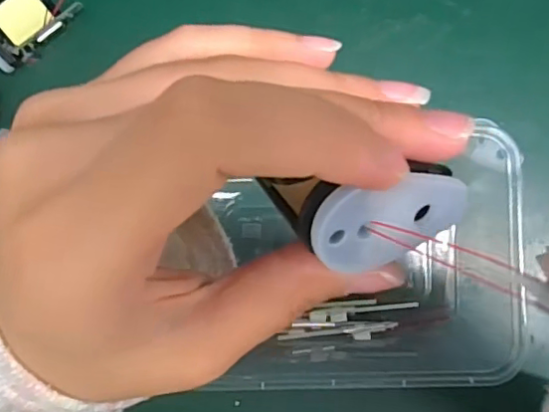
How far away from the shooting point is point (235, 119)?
0.278ft

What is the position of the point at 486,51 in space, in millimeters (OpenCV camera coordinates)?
(115, -84, 304)

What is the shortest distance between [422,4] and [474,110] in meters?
0.06

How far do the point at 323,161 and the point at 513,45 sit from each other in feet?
0.83

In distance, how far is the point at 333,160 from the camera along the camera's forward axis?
0.310ft

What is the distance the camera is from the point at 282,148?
0.294 feet

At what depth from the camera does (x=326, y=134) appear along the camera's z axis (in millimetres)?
92

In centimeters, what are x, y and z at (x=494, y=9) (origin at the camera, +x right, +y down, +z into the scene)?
(11.9, -10.6, 30.3)

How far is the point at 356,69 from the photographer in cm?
31.1

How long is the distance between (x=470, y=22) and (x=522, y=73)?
0.04 metres

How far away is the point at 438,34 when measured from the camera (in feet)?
1.00

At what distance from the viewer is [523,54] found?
0.30 m

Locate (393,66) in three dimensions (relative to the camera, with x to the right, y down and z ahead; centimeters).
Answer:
(6.5, -7.6, 30.7)

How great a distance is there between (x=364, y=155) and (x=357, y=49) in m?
0.23

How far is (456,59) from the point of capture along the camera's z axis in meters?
0.30

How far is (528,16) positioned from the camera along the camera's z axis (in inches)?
11.89
